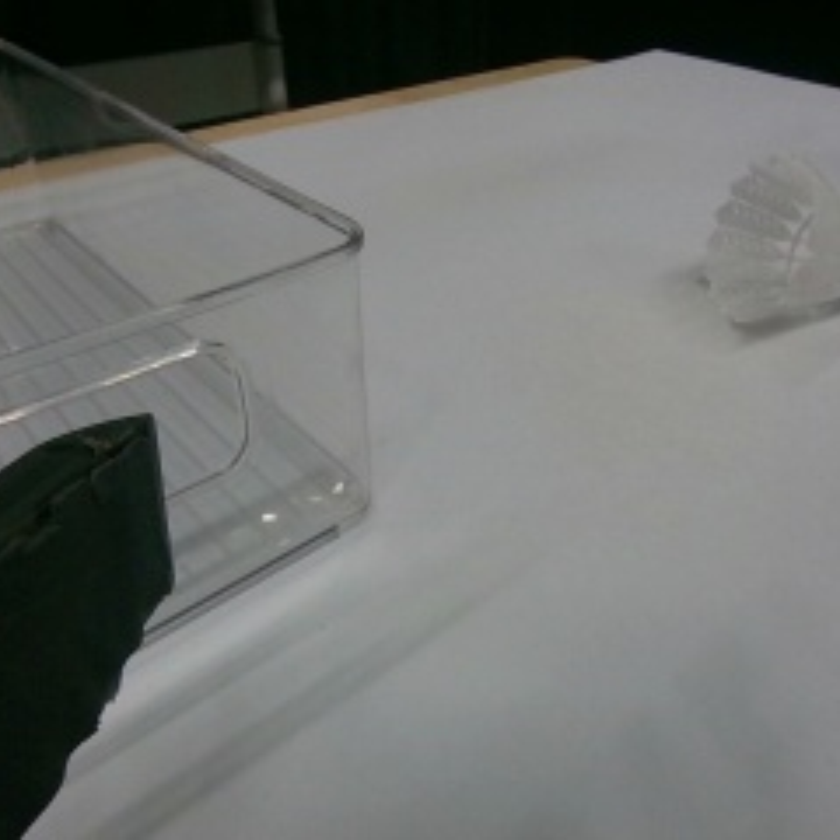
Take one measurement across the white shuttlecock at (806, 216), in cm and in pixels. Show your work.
Real size ~ 5.5 cm
Edge pixels: (800, 162), (818, 311)
Size in the image = sqrt((818 - 800)**2 + (311 - 162)**2) = 150 px
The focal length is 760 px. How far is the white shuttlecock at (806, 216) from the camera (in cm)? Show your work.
Depth = focal length * real size / size in the image = 760 * 5.5 / 150 = 27.9 cm
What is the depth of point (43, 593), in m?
0.067
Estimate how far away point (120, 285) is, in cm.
30.1
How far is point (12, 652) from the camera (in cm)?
6.3
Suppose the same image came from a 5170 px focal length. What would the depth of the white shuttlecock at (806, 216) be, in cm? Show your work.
Depth = focal length * real size / size in the image = 5170 * 5.5 / 150 = 189.6 cm
